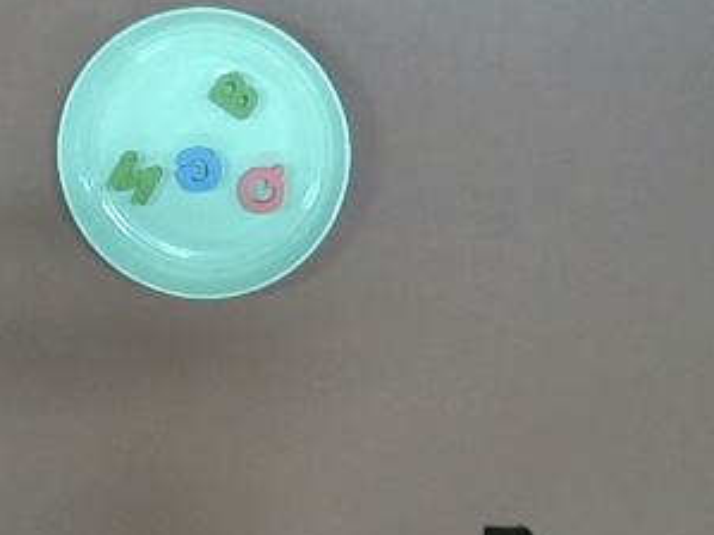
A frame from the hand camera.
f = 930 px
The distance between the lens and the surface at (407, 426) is 0.695 meters.
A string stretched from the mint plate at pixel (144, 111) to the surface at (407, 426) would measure 0.297 meters.
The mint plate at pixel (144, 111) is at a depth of 0.625 meters.
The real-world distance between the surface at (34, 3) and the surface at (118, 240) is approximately 0.172 meters.
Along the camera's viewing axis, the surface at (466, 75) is 0.637 meters out.
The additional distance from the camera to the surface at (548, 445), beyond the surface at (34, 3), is 0.100 meters.
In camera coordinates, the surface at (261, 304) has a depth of 0.666 meters.
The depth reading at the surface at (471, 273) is 0.671 meters.
